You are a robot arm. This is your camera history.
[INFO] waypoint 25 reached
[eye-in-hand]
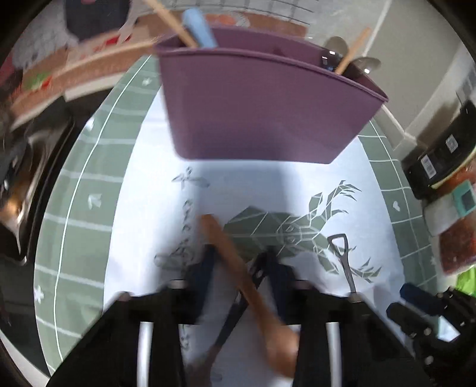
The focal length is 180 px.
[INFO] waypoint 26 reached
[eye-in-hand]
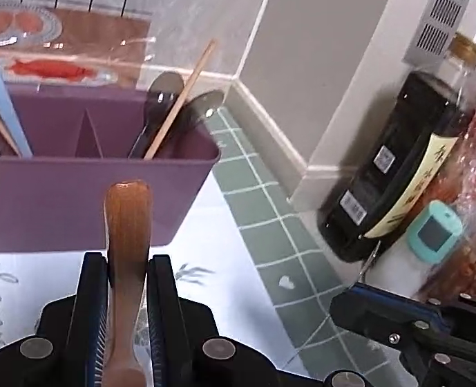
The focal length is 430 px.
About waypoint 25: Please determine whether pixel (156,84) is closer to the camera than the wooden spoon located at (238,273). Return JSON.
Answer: {"estimate": false}
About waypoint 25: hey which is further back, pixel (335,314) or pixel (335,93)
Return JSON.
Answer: {"estimate": "pixel (335,93)"}
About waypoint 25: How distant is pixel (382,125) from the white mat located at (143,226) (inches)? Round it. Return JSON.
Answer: {"estimate_in": 15}
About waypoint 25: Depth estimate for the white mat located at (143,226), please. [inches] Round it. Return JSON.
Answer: {"estimate_in": 5}
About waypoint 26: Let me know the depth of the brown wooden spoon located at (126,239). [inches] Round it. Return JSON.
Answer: {"estimate_in": 4}
